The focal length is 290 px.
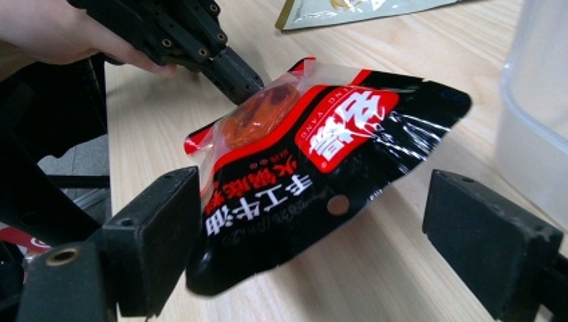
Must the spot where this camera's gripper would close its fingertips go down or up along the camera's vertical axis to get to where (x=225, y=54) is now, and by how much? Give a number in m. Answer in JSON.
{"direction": "up", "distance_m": 0.080}

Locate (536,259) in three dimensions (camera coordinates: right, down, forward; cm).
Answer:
(5.3, 2.1, 6.1)

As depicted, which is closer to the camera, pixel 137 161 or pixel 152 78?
pixel 137 161

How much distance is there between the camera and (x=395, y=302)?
0.12 metres

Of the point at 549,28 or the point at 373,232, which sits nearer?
the point at 549,28

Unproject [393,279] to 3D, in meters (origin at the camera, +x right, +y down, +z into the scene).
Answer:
(0.048, 0.052, 0.127)

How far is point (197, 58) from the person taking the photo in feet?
0.62

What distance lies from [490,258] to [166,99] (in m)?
0.27

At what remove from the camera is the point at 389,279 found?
0.13 meters

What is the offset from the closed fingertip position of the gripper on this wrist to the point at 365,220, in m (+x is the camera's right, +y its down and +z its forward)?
(0.032, 0.023, 0.034)

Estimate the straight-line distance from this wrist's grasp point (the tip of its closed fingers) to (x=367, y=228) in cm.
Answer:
5.2

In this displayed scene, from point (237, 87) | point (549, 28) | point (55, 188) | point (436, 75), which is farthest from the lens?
point (55, 188)

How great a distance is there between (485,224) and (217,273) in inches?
3.03

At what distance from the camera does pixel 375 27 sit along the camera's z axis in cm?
22.6

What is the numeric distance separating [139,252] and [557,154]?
14.0 cm

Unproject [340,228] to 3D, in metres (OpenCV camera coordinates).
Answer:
(0.029, 0.034, 0.148)

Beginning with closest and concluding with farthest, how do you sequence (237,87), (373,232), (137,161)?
1. (373,232)
2. (237,87)
3. (137,161)

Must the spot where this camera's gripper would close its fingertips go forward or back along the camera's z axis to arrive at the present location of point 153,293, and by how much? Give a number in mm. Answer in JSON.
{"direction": "back", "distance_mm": 46}

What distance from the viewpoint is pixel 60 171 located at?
4.182 ft

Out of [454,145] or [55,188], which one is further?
[55,188]

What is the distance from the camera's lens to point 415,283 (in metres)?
0.12

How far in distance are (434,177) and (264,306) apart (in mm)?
99

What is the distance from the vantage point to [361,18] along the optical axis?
236 millimetres

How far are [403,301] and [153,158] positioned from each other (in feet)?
0.65

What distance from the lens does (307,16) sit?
257 millimetres

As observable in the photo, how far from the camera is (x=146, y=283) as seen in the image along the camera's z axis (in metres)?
0.06

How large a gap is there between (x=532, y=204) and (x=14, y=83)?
14.92 inches
